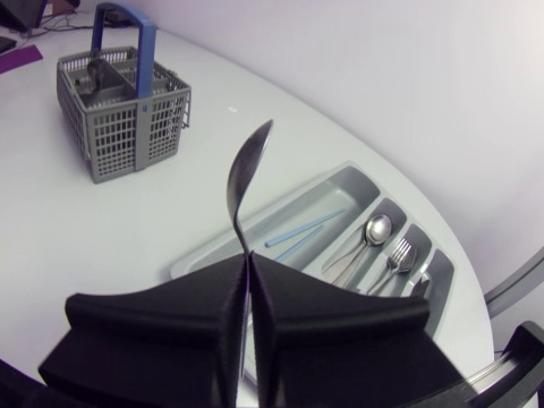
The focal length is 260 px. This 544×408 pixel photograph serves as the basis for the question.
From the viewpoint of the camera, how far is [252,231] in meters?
0.296

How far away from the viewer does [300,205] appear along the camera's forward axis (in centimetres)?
37.0

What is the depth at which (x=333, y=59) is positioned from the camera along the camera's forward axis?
622 mm

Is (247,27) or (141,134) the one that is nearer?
(141,134)

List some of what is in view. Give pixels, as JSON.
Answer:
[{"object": "steel spoon", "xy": [244, 171]}]

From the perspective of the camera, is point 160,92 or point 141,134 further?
point 160,92

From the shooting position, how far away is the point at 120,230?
0.869 feet

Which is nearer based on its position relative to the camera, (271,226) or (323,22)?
(271,226)

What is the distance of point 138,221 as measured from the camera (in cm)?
28.4

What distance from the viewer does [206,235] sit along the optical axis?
1.013ft

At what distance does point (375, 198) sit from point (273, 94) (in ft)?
1.430

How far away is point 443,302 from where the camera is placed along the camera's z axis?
304 mm

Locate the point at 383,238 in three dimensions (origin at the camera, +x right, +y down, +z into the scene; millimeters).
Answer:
(186, 59, 399)

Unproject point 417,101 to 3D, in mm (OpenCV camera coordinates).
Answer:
(385, -259, 556)

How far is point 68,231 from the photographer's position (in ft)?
0.764

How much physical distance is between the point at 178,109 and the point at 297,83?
50.7 centimetres

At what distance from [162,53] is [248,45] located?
28.5cm
